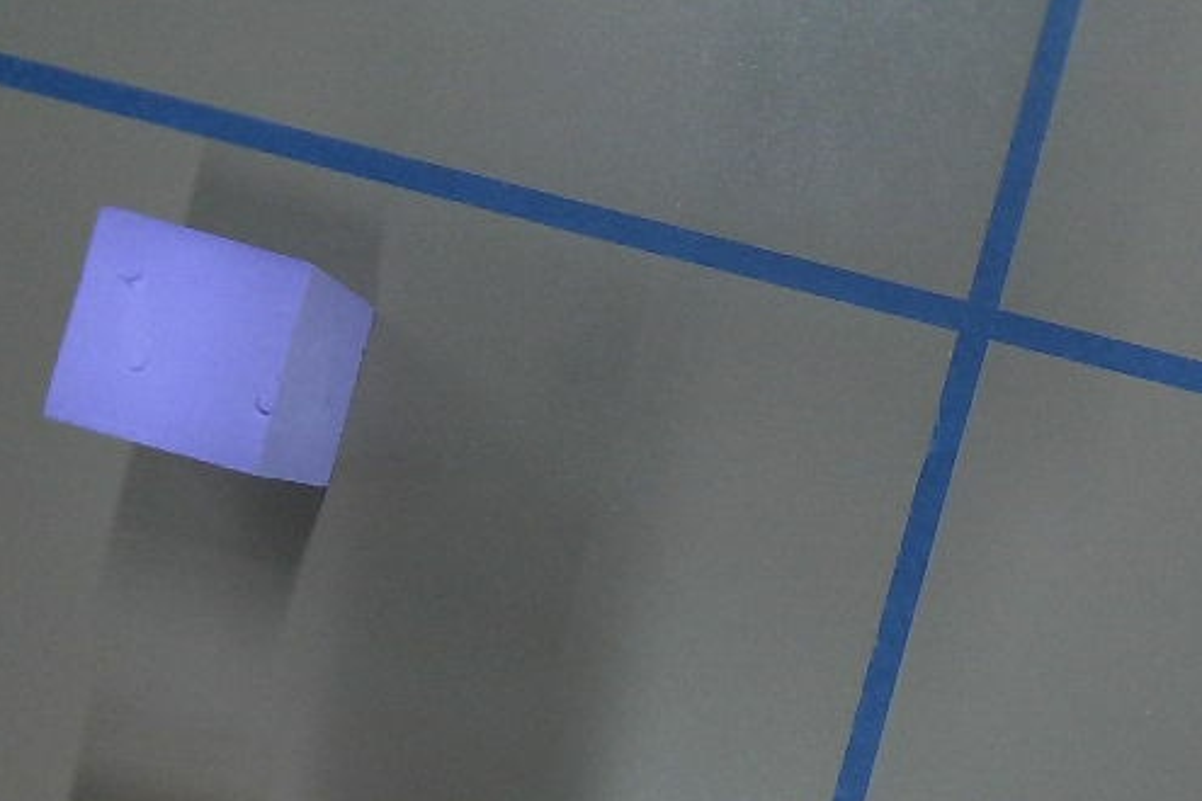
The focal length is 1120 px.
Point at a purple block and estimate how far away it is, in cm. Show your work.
Location: (212, 348)
Edges: (184, 453), (242, 242)
Apparent span = √((242 − 184)² + (453 − 242)²) = 219 px
Actual span ≈ 5.9 cm
Depth = focal length × actual span ÷ apparent span = 1120 × 5.9 ÷ 219 = 30.2 cm
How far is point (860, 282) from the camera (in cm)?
36.1
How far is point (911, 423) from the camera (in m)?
0.363
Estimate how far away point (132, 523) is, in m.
0.367
